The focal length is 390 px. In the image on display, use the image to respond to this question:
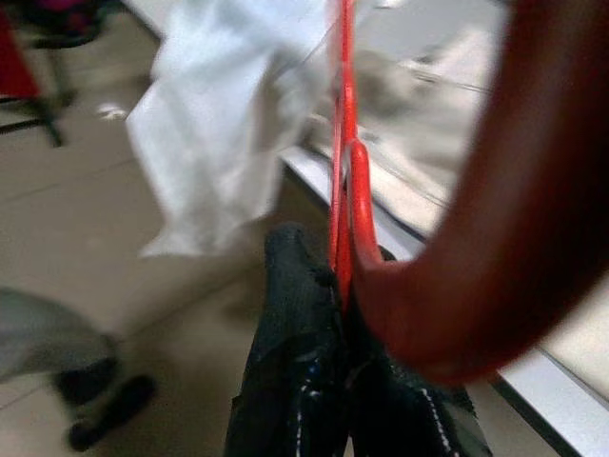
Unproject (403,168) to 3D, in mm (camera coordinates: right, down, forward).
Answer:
(90, -52, 352)

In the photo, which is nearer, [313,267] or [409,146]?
[313,267]

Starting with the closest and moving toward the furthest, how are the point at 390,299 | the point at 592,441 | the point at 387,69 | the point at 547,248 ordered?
1. the point at 547,248
2. the point at 390,299
3. the point at 592,441
4. the point at 387,69

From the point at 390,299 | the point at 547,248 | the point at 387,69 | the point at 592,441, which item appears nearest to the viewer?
the point at 547,248

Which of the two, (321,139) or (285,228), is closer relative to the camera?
(285,228)

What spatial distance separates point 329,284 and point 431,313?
0.066ft

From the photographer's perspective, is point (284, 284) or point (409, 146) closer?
point (284, 284)

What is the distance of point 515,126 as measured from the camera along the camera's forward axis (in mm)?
53

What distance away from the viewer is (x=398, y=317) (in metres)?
0.068

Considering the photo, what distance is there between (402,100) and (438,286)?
0.334 meters

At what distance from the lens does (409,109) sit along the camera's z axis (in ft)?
1.198

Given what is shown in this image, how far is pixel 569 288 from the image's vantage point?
49mm

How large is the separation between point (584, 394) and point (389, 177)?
8.18 inches

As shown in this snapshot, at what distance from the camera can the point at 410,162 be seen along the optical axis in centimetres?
36.0

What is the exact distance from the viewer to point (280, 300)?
69 millimetres

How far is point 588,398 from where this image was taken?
0.257 m

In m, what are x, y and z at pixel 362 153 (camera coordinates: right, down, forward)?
(0.015, -0.018, 0.101)

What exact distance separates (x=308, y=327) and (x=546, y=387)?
26.5cm

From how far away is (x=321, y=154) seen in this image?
358mm

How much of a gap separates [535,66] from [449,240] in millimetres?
27

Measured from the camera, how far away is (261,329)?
0.068 meters

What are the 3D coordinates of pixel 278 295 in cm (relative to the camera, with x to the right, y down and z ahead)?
(-0.5, 1.3, 7.0)
